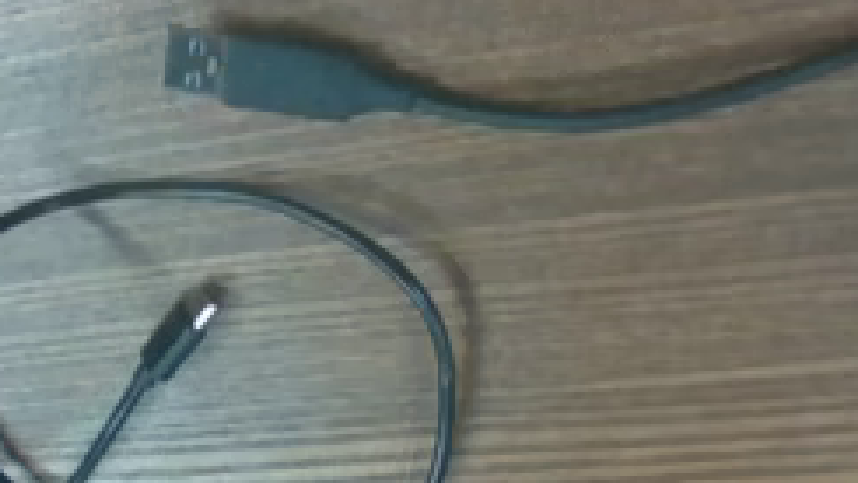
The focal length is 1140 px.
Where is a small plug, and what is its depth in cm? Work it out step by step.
Location: (180, 334)
Edge pixels: (148, 373), (216, 288)
Size in the image = √((216 - 148)² + (373 - 288)²) = 109 px
Real size ≈ 2.5 cm
Depth = focal length · real size / size in the image = 1140 · 2.5 / 109 = 26.1 cm
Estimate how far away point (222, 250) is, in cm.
24.5
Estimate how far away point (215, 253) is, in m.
0.245
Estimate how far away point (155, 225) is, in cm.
24.6
